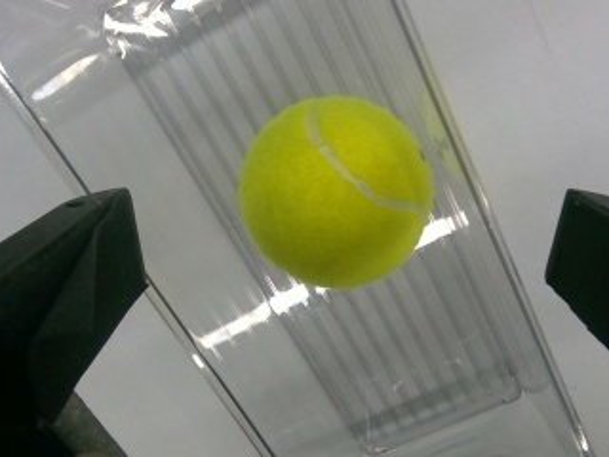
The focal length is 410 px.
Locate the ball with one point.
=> (333, 191)
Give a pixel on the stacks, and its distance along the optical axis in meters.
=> This photo doesn't show any stacks.
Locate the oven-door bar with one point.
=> I can't tell, because I don't see any oven-door bar.
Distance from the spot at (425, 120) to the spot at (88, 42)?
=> 0.145m.
